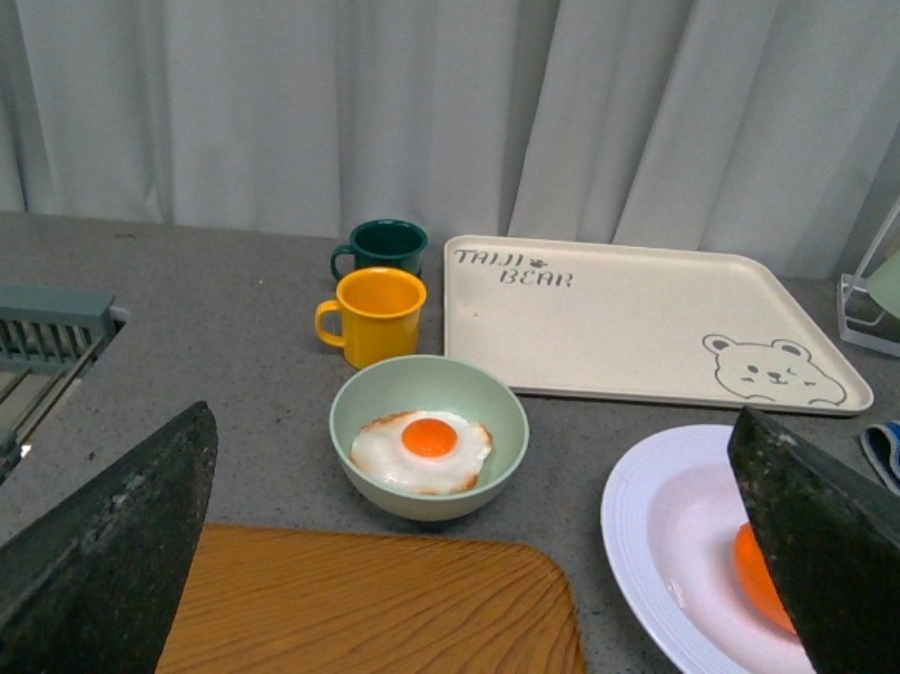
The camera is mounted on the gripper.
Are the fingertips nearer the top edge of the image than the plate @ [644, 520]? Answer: Yes.
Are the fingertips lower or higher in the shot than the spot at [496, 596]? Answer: The fingertips are higher in the shot.
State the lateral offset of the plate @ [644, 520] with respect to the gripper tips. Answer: About 140 millimetres right.
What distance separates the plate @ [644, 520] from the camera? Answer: Depth: 393 millimetres.
